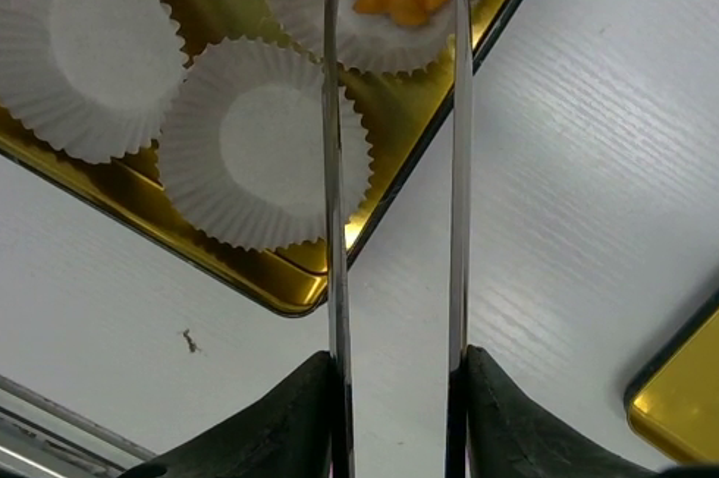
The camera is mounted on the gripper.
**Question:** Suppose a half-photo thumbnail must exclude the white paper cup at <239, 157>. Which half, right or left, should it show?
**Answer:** Right.

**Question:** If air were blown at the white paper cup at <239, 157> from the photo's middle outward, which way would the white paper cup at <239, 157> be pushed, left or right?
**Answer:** Left.

